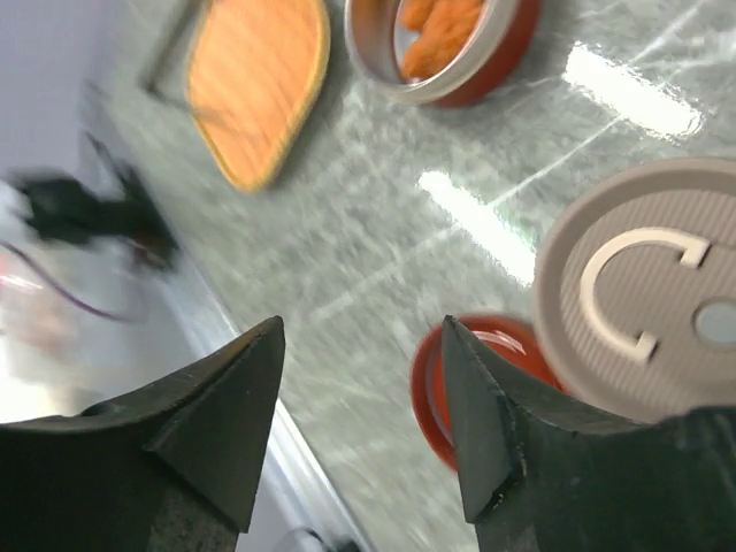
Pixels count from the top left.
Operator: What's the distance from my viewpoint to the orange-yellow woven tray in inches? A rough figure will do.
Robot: 18 in
